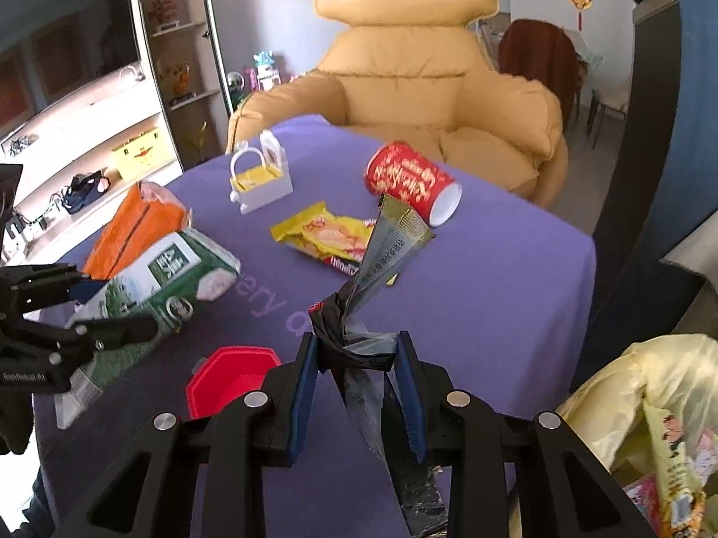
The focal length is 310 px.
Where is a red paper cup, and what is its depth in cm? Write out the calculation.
Position in the image: (397, 169)
Endpoints: (372, 157), (456, 208)
Apparent size = √((456 - 372)² + (208 - 157)²) = 98 px
Actual size ≈ 10.1 cm
Depth = focal length × actual size / apparent size = 310 × 10.1 / 98 = 31.9 cm
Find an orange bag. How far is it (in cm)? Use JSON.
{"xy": [151, 212], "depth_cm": 22.1}
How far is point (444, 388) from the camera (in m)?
0.085
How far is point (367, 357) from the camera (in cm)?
11.1
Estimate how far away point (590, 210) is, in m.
1.305
